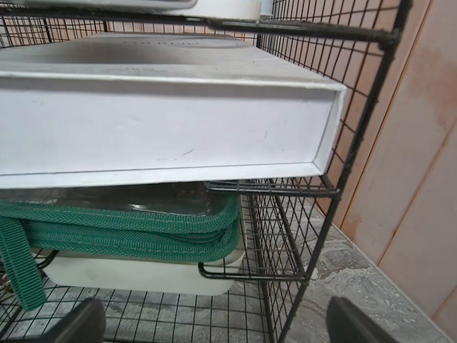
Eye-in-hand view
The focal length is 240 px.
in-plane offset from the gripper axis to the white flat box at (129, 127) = 3.9 cm to the left, then 5.8 cm up.
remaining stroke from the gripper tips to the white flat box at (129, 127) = 3.8 cm.
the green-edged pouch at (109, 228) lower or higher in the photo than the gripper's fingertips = Higher.
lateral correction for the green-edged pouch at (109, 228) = Left.
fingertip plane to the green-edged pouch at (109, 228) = 5.4 cm.
